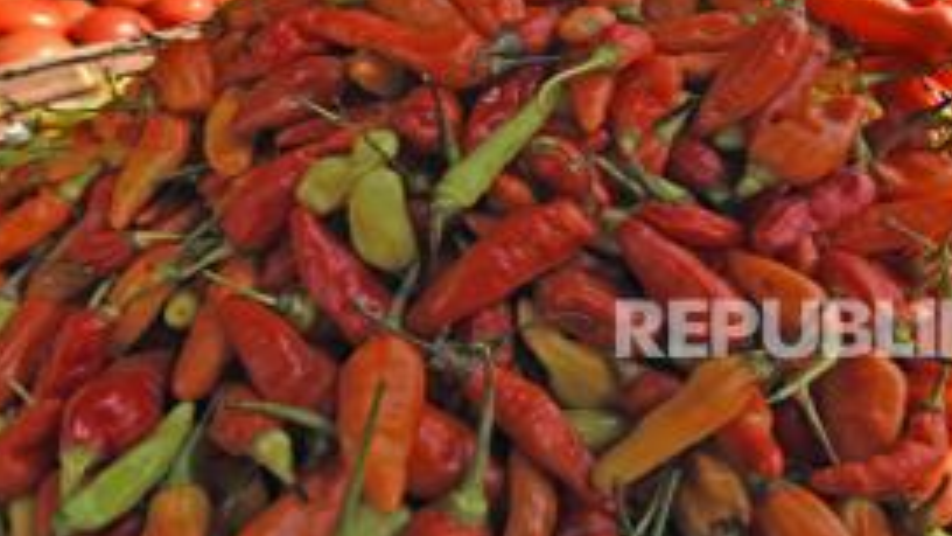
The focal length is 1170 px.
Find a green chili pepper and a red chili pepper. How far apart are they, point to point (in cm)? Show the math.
Green chili pepper: at (509, 141), depth: about 29.8 cm
Red chili pepper: at (502, 264), depth: about 28.7 cm
Difference across the image: about 3.0 cm
Depth difference = 29.8 - 28.7 = 1.1 cm
Total distance = sqrt(difference across the image^2 + depth difference^2) = sqrt(3.0^2 + 1.1^2) = 3.2 cm
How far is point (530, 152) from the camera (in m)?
0.30
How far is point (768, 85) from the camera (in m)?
0.30
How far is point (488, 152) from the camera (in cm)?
29.7
